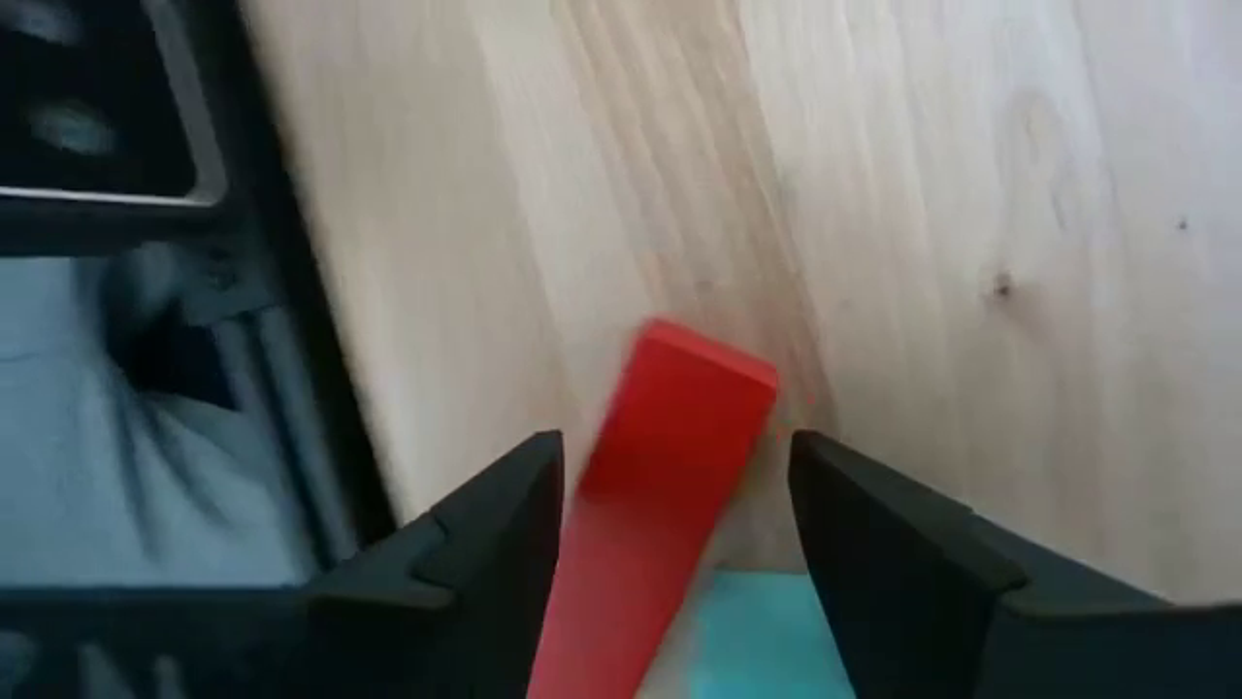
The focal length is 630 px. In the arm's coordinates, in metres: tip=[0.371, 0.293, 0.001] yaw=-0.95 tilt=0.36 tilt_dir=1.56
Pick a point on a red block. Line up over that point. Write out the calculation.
Red block: pixel (660, 499)
Going straight down, the gripper lands at: (678, 451)
Error right in the picture ~ -0.002 m
Error up in the picture ~ -0.007 m
Picture right, in the arm's axes = (cos(yaw), sin(yaw)) = (cos(-0.95), sin(-0.95)) = (0.582, -0.813)
Picture up, in the arm's axes = (-sin(yaw), cos(yaw)) = (0.813, 0.582)
Move = error right * picture right + error up * picture up = -0.002 * (0.582, -0.813) + (-0.007) * (0.813, 0.582) = (-0.007, -0.002) m
Target = tip + move = (0.371, 0.293) + (-0.007, -0.002) = (0.364, 0.291) m
Distance to move = sqrt((-0.007)**2 + (-0.002)**2) = 0.007 m
Lined up already (within 0.02 m)? 0.007 < 0.02, so yes
